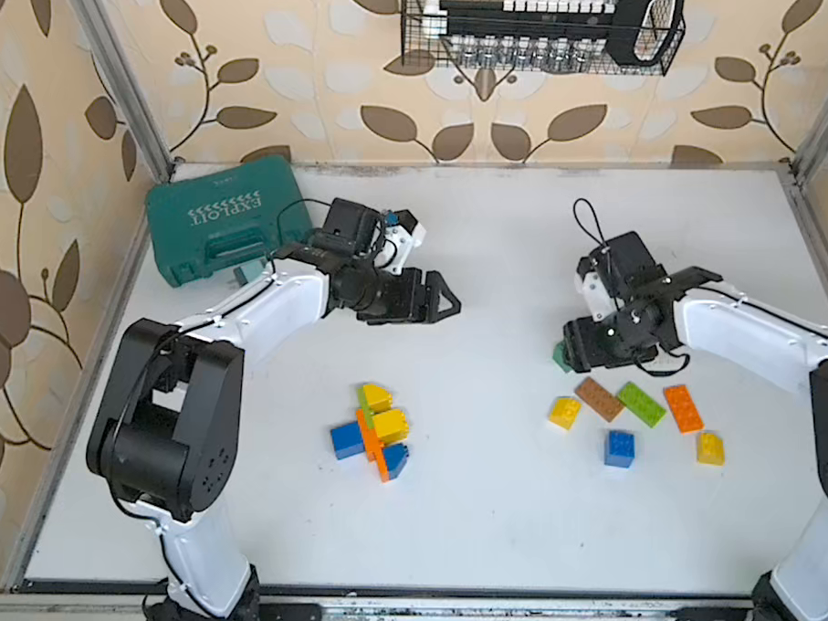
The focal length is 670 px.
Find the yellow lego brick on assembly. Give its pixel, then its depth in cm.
(392, 426), 89.6 cm
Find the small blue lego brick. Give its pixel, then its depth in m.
(348, 440), 0.887 m
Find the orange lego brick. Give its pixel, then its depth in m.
(375, 447), 0.874 m
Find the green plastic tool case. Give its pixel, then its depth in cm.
(204, 226), 108.9 cm
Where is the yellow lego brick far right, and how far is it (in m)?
(710, 447), 0.872 m
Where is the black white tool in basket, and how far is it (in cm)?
(538, 26), 86.1 cm
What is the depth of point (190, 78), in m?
1.115
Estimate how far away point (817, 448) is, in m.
0.517
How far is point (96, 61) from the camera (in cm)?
105.4
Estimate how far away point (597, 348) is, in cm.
84.5
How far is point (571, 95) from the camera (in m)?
1.140
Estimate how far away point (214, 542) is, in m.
0.590
